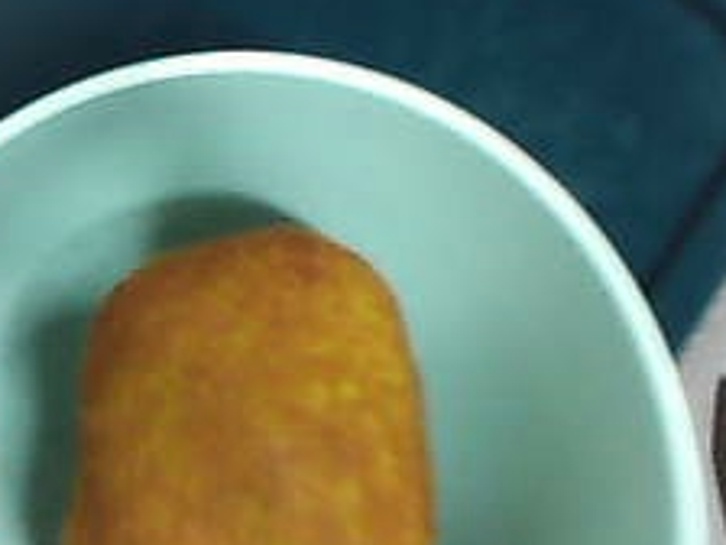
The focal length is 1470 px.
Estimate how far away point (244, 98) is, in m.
0.222
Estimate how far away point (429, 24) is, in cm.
28.6
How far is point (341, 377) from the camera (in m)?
0.212
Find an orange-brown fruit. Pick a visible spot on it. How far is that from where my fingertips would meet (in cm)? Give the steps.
Where the fingertips would meet: pixel (357, 417), depth ≈ 12.3 cm
Orange-brown fruit: pixel (251, 517), depth ≈ 19.9 cm
Ahead = object depth − fingertip depth = 19.9 − 12.3 = 7.6 cm
Right of the fingertips ≈ -1.4 cm
Down from the fingertips ≈ 3.2 cm
Distance = √(ahead² + right² + down²) = √(7.6² + (-1.4)² + 3.2²) = 8.4 cm
